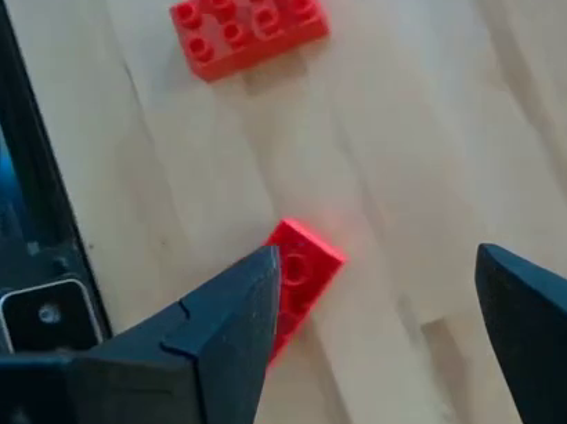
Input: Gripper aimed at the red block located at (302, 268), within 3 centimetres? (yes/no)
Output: no
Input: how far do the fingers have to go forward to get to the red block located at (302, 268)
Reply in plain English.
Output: Ignoring sideways offset, the red block located at (302, 268) is ahead of the fingertips along the tool axis by 6.6 centimetres.
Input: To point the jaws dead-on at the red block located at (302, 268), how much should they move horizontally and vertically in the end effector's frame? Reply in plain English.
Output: To line the gripper up with the red block located at (302, 268) in its own frame, it should move 2.7 centimetres to the left and 4.1 centimetres down.
